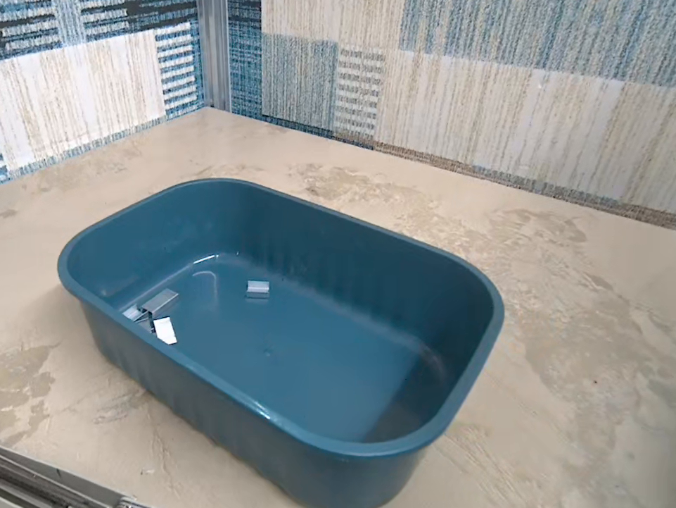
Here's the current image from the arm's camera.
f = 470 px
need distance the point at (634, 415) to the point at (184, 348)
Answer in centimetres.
27.7 cm
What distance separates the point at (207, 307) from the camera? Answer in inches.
13.3 in
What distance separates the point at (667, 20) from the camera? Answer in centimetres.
50.2 cm
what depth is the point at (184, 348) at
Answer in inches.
11.9 in
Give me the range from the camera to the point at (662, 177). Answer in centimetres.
55.1 cm
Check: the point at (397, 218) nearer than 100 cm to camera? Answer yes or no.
yes
